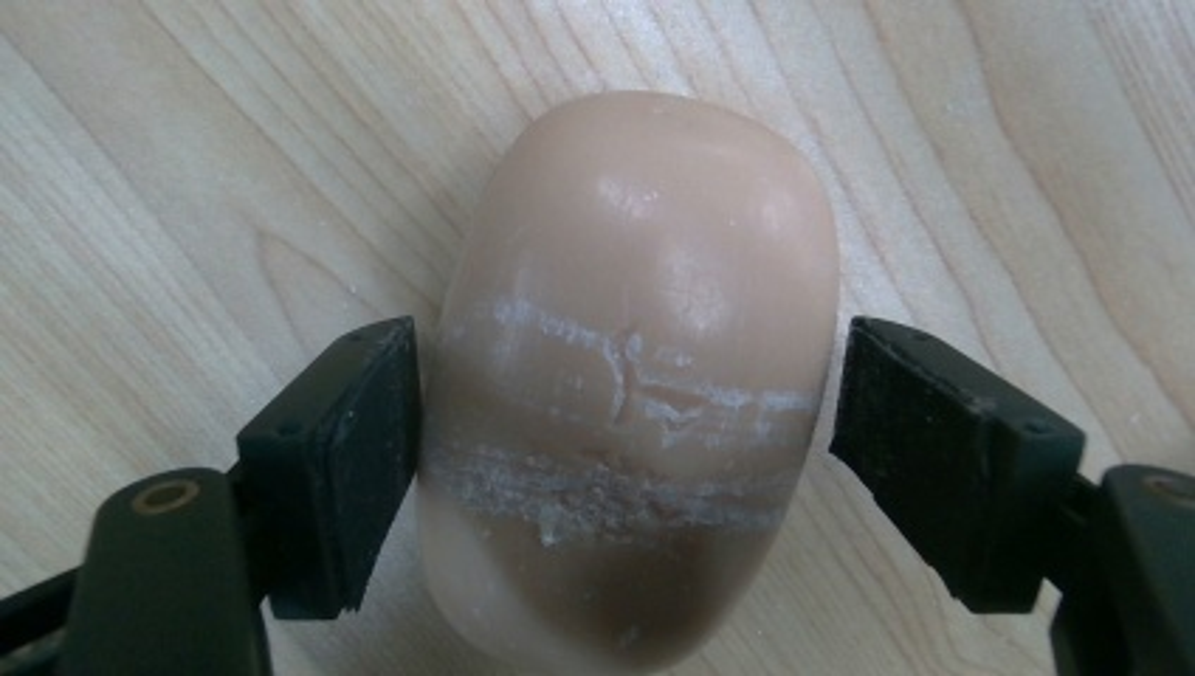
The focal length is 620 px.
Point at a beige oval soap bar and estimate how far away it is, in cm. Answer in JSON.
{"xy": [635, 325], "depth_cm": 7.2}
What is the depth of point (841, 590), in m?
0.118
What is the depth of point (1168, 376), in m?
0.113
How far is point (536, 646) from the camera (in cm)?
8.2
